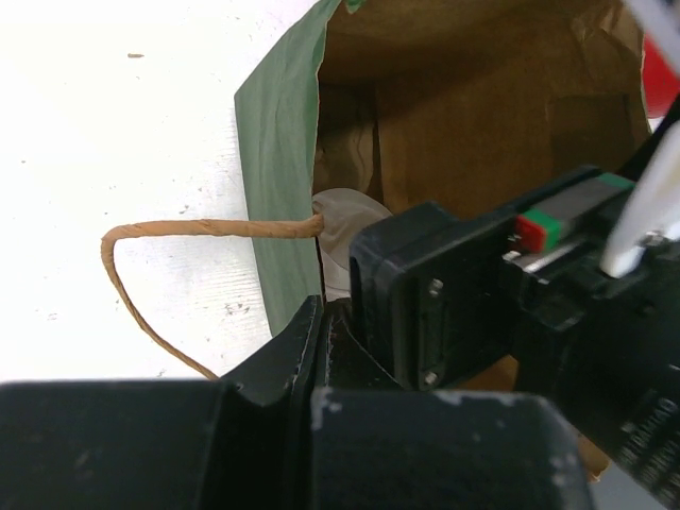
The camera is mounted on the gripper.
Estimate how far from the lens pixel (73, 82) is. It's 331 millimeters away.
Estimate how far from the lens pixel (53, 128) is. It's 334 millimeters away.
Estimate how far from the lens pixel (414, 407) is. It's 33 millimeters away.
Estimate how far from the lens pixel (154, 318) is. It's 382 millimeters away.
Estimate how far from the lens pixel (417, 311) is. It's 86 millimeters away.
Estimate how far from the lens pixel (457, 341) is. It's 99 millimeters away.
